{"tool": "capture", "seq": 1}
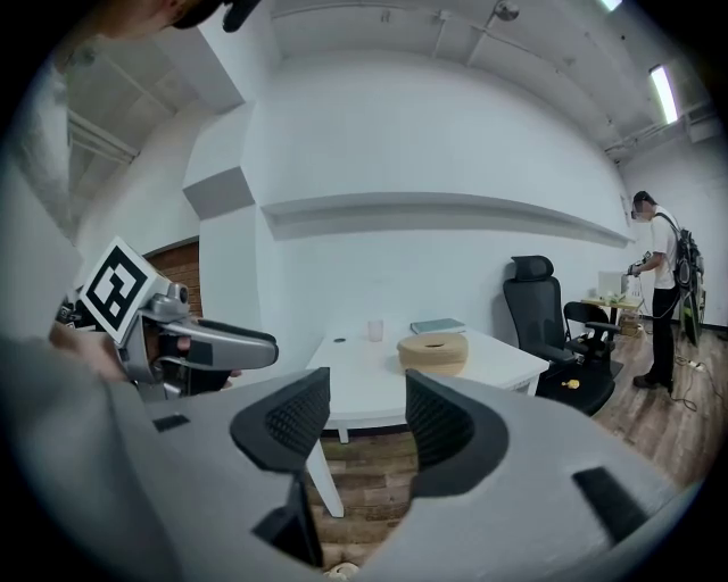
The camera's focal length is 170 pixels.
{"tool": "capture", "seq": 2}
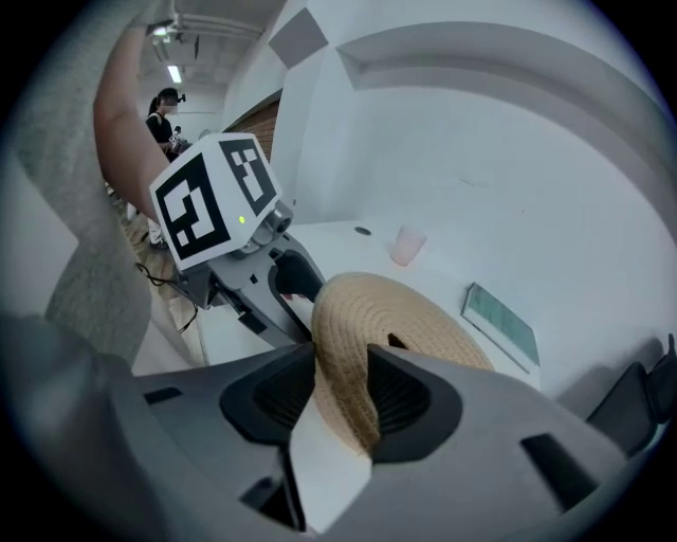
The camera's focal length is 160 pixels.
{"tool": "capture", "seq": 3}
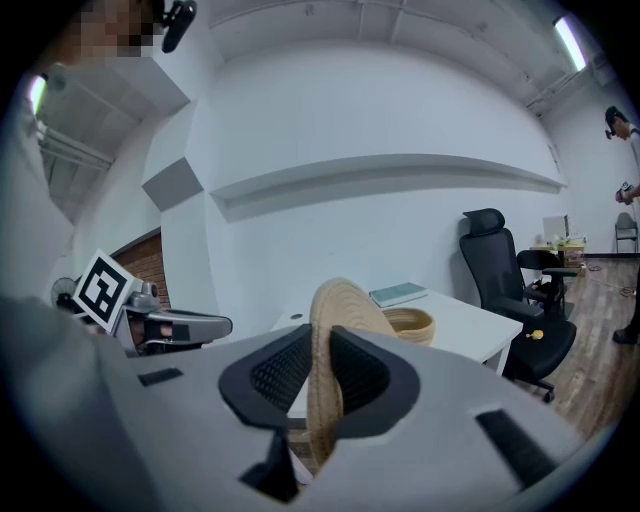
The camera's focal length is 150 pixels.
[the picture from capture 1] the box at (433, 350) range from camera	44.9 centimetres
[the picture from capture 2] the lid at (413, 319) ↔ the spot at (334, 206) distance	74.8 centimetres
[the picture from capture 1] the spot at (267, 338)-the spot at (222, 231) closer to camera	The spot at (267, 338)
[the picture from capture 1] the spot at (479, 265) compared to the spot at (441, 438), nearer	The spot at (441, 438)
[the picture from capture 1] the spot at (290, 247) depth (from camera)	94.0 centimetres
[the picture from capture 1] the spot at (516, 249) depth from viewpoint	98.4 centimetres
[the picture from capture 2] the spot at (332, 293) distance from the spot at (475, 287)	47.3 centimetres
